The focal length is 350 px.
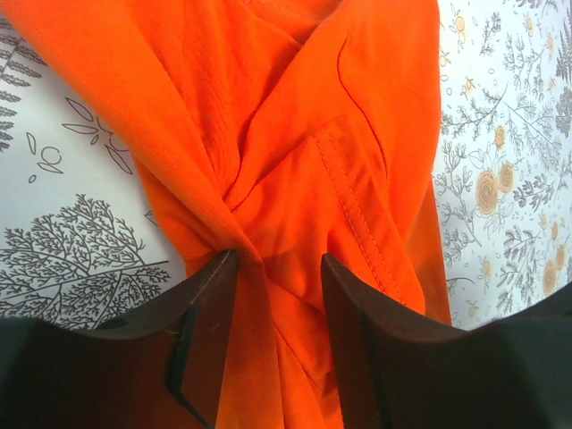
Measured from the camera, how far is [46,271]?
0.118 metres

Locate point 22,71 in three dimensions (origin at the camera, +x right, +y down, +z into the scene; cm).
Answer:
(-8.4, -4.8, 11.3)

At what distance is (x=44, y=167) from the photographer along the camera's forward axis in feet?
0.385

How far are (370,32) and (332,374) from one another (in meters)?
0.170

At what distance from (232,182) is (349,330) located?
0.090m

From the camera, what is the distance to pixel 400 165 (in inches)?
7.77

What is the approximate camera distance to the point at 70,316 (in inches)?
4.83

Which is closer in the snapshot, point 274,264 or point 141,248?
point 141,248

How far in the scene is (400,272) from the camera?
0.612 feet

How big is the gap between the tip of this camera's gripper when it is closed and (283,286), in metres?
0.021

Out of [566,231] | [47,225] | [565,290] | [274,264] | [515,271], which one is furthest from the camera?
[566,231]

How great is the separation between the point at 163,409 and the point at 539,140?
17.36 inches

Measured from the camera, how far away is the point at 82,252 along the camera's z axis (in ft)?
0.409

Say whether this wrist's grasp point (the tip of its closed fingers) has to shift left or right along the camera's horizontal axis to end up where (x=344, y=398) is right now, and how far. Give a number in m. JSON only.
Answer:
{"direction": "right", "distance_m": 0.017}

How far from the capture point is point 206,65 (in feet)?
0.459

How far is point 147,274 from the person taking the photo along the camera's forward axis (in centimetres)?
13.8

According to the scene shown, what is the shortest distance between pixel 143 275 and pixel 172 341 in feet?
0.263

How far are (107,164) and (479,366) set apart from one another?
131 mm

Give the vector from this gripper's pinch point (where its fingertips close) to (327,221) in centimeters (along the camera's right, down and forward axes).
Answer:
(2.5, -1.6, 1.9)

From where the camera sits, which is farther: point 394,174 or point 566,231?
point 566,231

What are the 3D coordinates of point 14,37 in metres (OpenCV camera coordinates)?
(-0.085, -0.058, 0.112)

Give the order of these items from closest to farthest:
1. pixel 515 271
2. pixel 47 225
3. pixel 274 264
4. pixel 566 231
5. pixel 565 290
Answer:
1. pixel 47 225
2. pixel 274 264
3. pixel 565 290
4. pixel 515 271
5. pixel 566 231

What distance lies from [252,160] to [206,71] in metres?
0.040

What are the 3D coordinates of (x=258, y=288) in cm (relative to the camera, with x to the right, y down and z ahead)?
(-0.9, 3.1, 15.7)

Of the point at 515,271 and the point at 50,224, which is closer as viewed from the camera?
the point at 50,224

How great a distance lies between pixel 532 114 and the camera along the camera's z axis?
35.5 centimetres

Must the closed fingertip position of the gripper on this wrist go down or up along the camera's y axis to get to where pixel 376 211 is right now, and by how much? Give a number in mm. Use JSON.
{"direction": "up", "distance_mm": 21}
